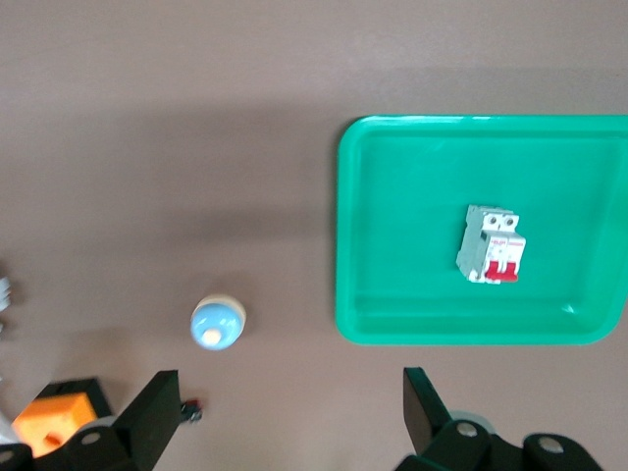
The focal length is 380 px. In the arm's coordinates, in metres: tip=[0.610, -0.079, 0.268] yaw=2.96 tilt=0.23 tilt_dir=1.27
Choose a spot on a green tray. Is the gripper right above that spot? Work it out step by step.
Green tray: pixel (413, 172)
Where the gripper would land: (310, 205)
Offset right in the image ≈ 0.112 m
Offset up in the image ≈ 0.037 m
Image right, in the arm's axes = (cos(yaw), sin(yaw)) = (cos(2.96), sin(2.96)) = (-0.984, 0.181)
Image up, in the arm's axes = (-sin(yaw), cos(yaw)) = (-0.181, -0.984)
Move = offset right × image right + offset up × image up = 0.112 × (-0.984, 0.181) + 0.037 × (-0.181, -0.984) = (-0.117, -0.016) m
Target = tip + move = (0.610, -0.079) + (-0.117, -0.016) = (0.493, -0.095) m
Length of the move = √((-0.117)² + (-0.016)²) = 0.118 m
Lined up (within 0.02 m)? 0.118 ≥ 0.02, so no
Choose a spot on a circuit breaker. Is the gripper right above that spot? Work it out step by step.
Circuit breaker: pixel (492, 250)
Where the gripper would land: (310, 205)
Offset right in the image ≈ 0.180 m
Offset up in the image ≈ -0.030 m
Image right, in the arm's axes = (cos(yaw), sin(yaw)) = (cos(2.96), sin(2.96)) = (-0.984, 0.181)
Image up, in the arm's axes = (-sin(yaw), cos(yaw)) = (-0.181, -0.984)
Move = offset right × image right + offset up × image up = 0.180 × (-0.984, 0.181) + (-0.030) × (-0.181, -0.984) = (-0.172, 0.062) m
Target = tip + move = (0.610, -0.079) + (-0.172, 0.062) = (0.438, -0.017) m
Length of the move = √((-0.172)² + 0.062²) = 0.183 m
Lined up (within 0.02 m)? 0.183 ≥ 0.02, so no
